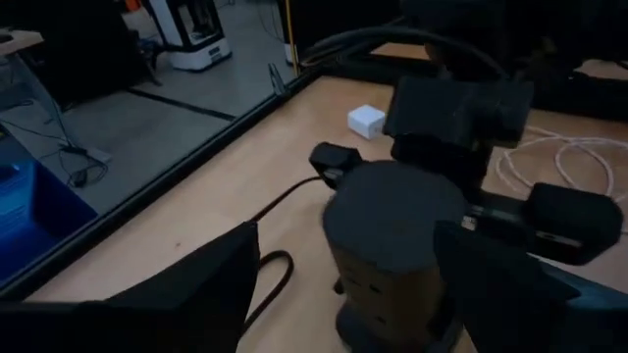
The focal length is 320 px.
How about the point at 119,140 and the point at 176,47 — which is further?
the point at 176,47

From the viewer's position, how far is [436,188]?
0.14 m

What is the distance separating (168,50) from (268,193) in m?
3.44

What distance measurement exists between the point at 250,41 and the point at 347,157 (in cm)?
378.5

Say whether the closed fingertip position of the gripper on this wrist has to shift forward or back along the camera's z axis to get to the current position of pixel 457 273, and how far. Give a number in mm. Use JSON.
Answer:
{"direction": "back", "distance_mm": 19}

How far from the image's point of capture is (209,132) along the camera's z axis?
2.28m

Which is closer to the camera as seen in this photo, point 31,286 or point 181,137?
point 31,286

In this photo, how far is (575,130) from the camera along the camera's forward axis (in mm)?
395

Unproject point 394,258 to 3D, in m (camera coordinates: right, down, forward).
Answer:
(0.032, 0.032, 0.131)

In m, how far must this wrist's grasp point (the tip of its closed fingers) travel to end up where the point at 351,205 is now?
0.04

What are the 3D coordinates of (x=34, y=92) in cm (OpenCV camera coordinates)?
(-189.2, -58.5, 211.3)

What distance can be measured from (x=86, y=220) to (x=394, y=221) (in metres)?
1.57

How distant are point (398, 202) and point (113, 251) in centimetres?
35.5

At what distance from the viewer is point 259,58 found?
319.0cm

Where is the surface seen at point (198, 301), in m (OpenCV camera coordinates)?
(-0.023, 0.024, 0.063)

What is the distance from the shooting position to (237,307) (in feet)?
0.28

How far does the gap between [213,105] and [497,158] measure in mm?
2508

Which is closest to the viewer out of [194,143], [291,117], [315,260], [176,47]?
[315,260]

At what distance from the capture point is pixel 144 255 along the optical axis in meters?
0.35

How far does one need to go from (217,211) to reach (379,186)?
0.28m

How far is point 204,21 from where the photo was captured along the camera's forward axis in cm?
313.4

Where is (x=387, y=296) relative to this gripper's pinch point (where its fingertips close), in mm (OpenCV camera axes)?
(23, 36, 39)

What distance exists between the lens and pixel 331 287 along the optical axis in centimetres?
28.9

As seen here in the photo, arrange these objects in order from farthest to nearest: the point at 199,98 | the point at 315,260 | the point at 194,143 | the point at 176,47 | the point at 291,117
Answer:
the point at 176,47 → the point at 199,98 → the point at 194,143 → the point at 291,117 → the point at 315,260

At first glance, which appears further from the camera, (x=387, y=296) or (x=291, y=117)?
(x=291, y=117)

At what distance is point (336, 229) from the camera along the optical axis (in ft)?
0.47

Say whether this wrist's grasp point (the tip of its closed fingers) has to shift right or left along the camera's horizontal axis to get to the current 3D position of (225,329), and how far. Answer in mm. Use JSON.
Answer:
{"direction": "left", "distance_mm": 32}
